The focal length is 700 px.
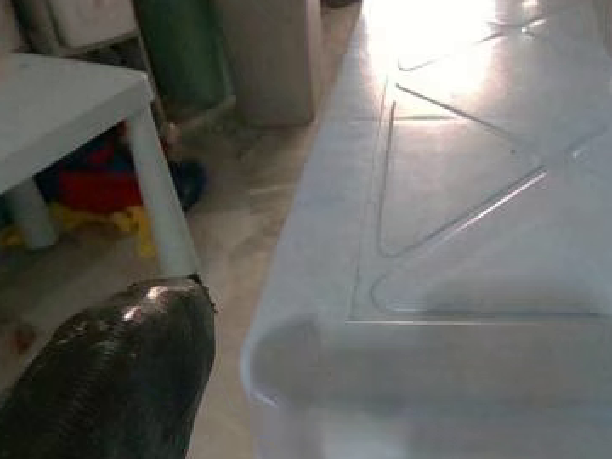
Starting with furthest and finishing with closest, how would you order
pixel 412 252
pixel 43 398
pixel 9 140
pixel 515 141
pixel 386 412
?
pixel 9 140
pixel 515 141
pixel 412 252
pixel 386 412
pixel 43 398

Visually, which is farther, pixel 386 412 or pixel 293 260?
pixel 293 260

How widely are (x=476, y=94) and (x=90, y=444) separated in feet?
0.927

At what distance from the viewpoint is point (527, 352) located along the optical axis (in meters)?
0.173

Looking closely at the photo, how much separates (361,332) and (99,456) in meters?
0.123

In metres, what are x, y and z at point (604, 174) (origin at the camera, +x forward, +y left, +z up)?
(0.245, -0.109, 0.021)

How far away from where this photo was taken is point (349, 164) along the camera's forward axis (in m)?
0.268

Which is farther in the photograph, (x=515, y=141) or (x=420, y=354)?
(x=515, y=141)

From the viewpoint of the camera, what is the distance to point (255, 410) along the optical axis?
0.174 metres

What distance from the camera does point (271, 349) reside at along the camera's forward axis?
18.4 cm

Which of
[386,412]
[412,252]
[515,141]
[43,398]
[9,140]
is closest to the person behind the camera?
[43,398]

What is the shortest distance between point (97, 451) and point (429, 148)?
224mm

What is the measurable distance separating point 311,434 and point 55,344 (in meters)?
0.101

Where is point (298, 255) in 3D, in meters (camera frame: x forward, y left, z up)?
(0.218, 0.002, -0.008)

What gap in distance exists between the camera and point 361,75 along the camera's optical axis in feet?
1.149

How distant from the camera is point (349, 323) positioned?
18.8cm

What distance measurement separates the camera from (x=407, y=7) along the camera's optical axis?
45.5cm

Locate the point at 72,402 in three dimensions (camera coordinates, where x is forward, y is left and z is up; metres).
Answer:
(0.069, 0.022, -0.017)

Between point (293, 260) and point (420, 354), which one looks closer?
point (420, 354)

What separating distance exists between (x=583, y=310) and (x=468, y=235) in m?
0.048

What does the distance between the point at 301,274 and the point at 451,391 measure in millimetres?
63

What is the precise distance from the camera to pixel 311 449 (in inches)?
6.76

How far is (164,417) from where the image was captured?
0.280 feet
